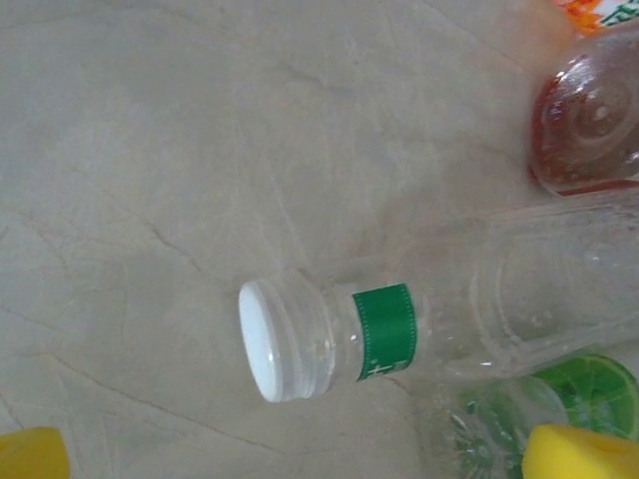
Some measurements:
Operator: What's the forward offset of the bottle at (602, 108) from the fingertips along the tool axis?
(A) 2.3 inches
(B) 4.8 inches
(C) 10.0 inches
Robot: B
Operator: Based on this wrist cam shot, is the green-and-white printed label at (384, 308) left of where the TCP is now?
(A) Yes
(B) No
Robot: B
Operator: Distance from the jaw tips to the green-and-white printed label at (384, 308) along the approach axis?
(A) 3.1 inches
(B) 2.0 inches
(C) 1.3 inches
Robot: B
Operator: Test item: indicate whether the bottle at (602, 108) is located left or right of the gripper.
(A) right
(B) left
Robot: A
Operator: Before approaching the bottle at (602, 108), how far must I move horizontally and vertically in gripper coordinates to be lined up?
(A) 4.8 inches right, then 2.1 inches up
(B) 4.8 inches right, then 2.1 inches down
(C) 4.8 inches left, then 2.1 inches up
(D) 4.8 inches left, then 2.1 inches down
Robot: A
